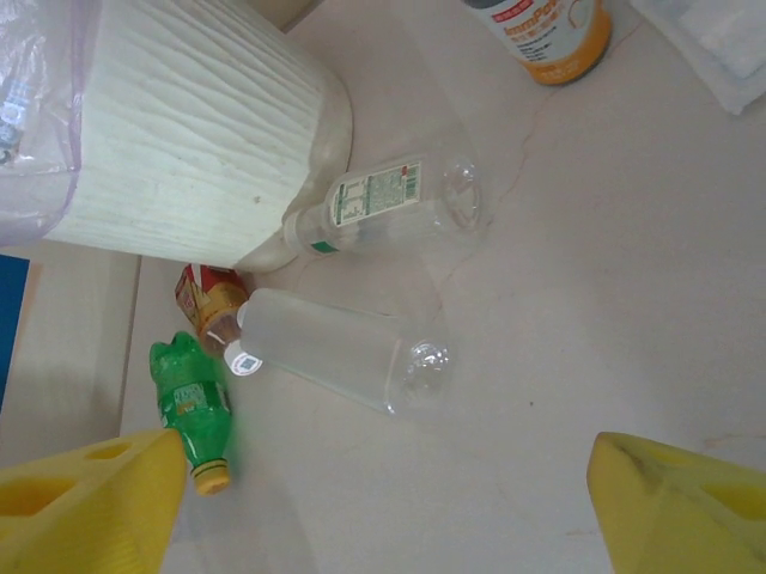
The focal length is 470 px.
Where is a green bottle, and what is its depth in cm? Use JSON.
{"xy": [193, 401], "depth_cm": 43.4}
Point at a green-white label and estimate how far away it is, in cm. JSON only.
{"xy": [374, 194], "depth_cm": 29.5}
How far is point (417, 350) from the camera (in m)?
0.275
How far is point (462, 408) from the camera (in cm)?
29.1
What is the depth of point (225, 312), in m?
0.423
